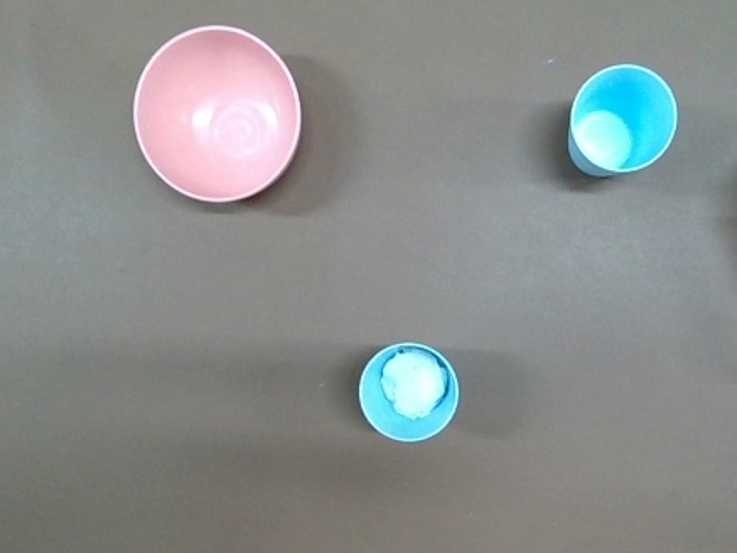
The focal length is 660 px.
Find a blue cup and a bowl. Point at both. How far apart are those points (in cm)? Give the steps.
Blue cup: at (624, 113), depth ≈ 53.4 cm
Bowl: at (216, 113), depth ≈ 55.0 cm
Gap in the image plane ≈ 34.1 cm
Depth gap = 55.0 - 53.4 = 1.6 cm
Distance = sqrt(gap in the image plane^2 + depth gap^2) = sqrt(34.1^2 + 1.6^2) = 34.1 cm
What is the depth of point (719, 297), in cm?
56.1
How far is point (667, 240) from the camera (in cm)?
55.8
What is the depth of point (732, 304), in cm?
56.2
